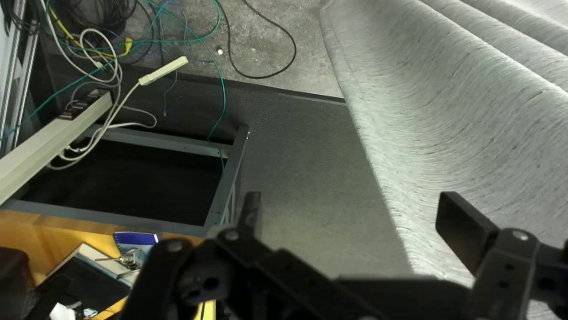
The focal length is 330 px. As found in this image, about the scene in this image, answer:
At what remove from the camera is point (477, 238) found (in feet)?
0.416

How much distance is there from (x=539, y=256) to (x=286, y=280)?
88 mm

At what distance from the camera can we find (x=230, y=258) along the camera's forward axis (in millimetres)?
107

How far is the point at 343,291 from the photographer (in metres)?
0.080

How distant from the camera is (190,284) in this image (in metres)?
0.107

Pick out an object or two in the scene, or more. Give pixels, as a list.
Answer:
- curtain (466, 115)

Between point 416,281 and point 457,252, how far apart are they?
0.192 feet

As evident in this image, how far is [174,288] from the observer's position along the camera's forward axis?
91mm

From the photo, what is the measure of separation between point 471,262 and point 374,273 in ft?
6.822

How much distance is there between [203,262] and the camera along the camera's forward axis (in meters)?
0.111

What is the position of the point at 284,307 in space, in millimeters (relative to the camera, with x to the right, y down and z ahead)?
(0, 39, 87)

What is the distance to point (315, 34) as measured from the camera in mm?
1301

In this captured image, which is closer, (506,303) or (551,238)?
(506,303)

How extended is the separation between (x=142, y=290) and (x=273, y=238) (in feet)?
6.195

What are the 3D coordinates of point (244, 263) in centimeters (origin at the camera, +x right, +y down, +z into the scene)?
(-1.2, 3.1, 9.8)

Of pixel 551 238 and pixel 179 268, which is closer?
pixel 179 268

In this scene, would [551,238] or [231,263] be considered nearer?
[231,263]

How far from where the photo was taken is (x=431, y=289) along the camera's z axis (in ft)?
0.300
